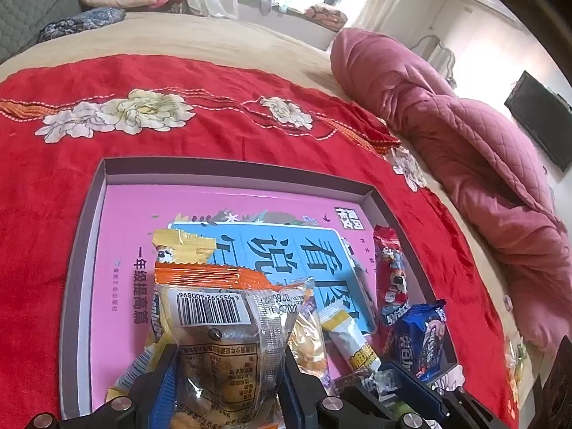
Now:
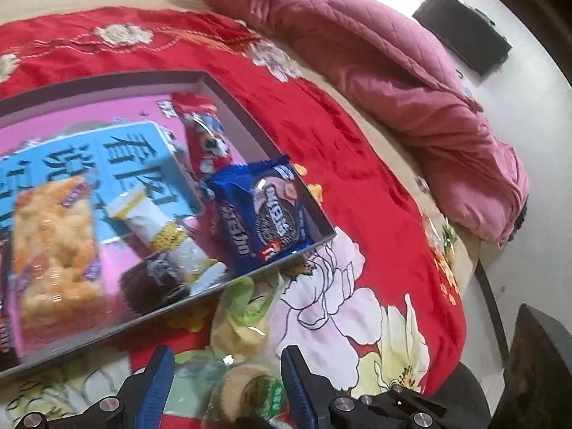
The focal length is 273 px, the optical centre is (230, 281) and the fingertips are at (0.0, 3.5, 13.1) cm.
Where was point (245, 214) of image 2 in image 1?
[417, 347]
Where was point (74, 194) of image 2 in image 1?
[309, 306]
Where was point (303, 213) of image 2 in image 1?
[442, 345]
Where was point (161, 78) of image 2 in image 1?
[339, 185]
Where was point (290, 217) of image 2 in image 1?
[436, 349]
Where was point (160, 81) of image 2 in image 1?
[337, 187]
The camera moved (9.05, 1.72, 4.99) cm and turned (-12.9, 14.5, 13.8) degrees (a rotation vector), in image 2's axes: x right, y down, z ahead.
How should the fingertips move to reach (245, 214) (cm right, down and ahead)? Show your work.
In image 1: (417, 347)
Lens distortion: too large to triangulate
Depth ≈ 15.4 cm
Right of the camera = (x − centre x) × depth / focal length = (245 − 230) × 15.4 / 273 = 0.8 cm
Down from the camera = (y − centre y) × depth / focal length = (214 − 281) × 15.4 / 273 = -3.8 cm
From the fingertips = (right, down, depth) − fingertips = (0.8, -3.8, 15.4) − (0.0, 3.5, 13.1) = (0.8, -7.3, 2.3) cm
Would closing now pinch that exact spot? no
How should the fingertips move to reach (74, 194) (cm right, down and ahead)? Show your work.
In image 1: (309, 306)
Lens distortion: too large to triangulate
Depth ≈ 12.6 cm
Right of the camera ≈ -8.5 cm
Down from the camera ≈ -4.7 cm
From the fingertips = (right, down, depth) − fingertips = (-8.5, -4.7, 12.6) − (0.0, 3.5, 13.1) = (-8.5, -8.2, -0.5) cm
Would closing now pinch that exact spot? no
